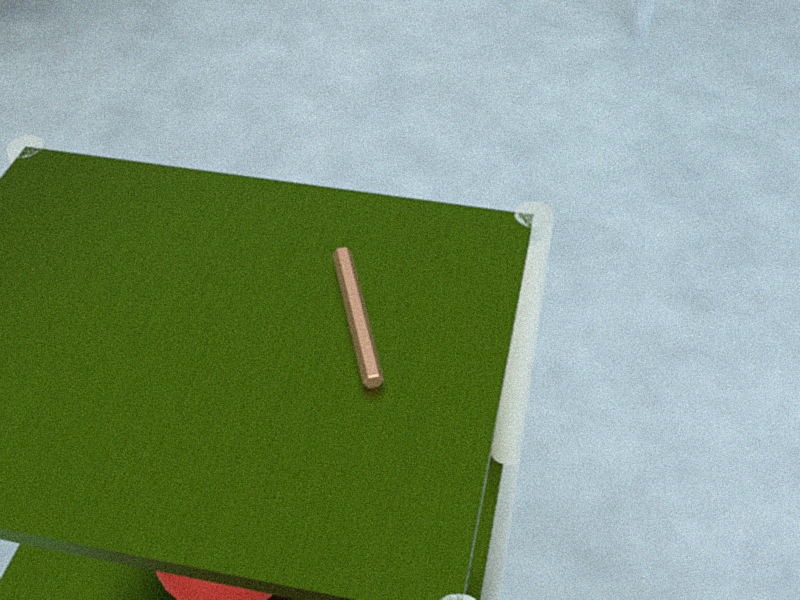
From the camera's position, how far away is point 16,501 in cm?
38.3

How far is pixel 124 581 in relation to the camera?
585 mm

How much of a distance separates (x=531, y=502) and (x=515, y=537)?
3.9cm

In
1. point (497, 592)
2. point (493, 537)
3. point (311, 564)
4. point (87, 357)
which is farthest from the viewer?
point (497, 592)

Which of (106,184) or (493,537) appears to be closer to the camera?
(106,184)

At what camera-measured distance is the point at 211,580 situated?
0.37 meters

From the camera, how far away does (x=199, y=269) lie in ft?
1.56

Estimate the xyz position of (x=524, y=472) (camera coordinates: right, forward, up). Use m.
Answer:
(0.114, 0.896, -0.159)

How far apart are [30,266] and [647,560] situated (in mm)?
581

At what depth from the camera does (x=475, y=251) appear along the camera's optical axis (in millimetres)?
482

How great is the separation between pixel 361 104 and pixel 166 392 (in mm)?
939

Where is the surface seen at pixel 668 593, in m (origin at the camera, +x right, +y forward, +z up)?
(0.224, 0.811, -0.244)

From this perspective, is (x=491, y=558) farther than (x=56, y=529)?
Yes

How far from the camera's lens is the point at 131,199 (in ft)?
1.68

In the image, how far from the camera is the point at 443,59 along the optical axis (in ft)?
4.54

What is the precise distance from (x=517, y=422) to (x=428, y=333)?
0.19 meters

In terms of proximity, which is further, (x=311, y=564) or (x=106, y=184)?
(x=106, y=184)

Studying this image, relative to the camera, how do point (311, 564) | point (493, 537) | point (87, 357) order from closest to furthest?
point (311, 564) → point (87, 357) → point (493, 537)

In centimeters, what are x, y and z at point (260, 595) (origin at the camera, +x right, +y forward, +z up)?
(-7.7, 53.9, -16.4)

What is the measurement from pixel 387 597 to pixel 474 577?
24.4 centimetres

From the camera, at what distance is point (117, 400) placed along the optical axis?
1.371ft

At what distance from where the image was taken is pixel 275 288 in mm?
465

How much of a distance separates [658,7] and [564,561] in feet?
3.17
